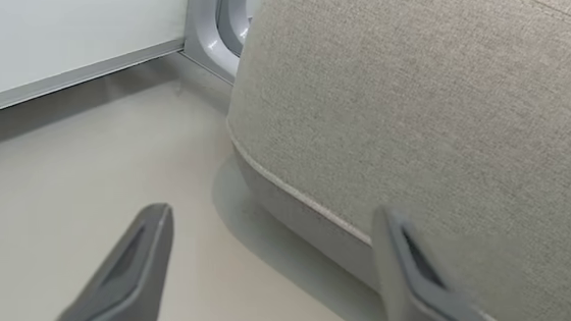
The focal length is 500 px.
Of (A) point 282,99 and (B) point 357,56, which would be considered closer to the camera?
(B) point 357,56

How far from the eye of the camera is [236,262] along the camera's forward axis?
512 mm

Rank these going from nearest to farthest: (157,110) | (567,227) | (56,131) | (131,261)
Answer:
1. (131,261)
2. (567,227)
3. (56,131)
4. (157,110)

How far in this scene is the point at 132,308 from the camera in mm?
76

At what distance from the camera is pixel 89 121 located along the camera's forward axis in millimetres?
628

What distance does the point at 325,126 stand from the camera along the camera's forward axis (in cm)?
39.7

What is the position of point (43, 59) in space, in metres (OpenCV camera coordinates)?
(-0.261, -0.110, 0.531)

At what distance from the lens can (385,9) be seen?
35.1 centimetres

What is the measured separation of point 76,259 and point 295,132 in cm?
24.4

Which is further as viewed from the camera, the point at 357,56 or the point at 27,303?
the point at 27,303

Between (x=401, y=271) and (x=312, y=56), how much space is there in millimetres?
312

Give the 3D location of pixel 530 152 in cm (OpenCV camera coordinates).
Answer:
(15.4, -0.5, 32.1)

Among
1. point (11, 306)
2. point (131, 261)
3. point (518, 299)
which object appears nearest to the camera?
point (131, 261)

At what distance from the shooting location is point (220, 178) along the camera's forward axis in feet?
1.992

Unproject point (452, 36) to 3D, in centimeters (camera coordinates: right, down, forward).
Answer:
(10.7, -8.0, 33.2)

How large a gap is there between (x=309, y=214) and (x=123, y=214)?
0.684 ft

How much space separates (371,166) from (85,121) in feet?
1.326

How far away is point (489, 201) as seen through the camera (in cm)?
34.4

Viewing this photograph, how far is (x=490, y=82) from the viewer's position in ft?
1.063

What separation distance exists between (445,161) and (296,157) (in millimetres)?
126

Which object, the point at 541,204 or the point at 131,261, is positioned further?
the point at 541,204

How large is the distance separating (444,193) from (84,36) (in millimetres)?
428

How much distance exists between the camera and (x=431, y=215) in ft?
1.224
